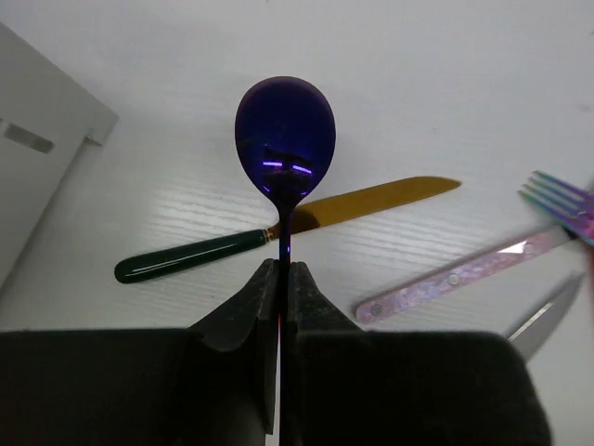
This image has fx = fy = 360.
Q1. farther from camera: the blue-purple spoon located at <285, 130> or the gold-bladed knife located at <327, 212>? Reply in plain English.
A1. In this photo, of the blue-purple spoon located at <285, 130> and the gold-bladed knife located at <327, 212>, the more distant one is the gold-bladed knife.

Q2. how about the white caddy located at <38, 177>, is it farther than 40 cm from the camera
True or false?
A2. False

Q3. Report the depth value at the point at <142, 191>. Reply in plain English.
A3. The point at <142, 191> sits 20.3 cm from the camera.

Q4. In this picture, how far from the camera is the point at <158, 259>? Reply in plain English.
A4. From the viewpoint of this photo, the point at <158, 259> is 19.3 cm away.

Q5. How far is the point at <366, 102> from where the picture was taken? Reply in plain English.
A5. In camera coordinates, the point at <366, 102> has a depth of 21.3 cm.

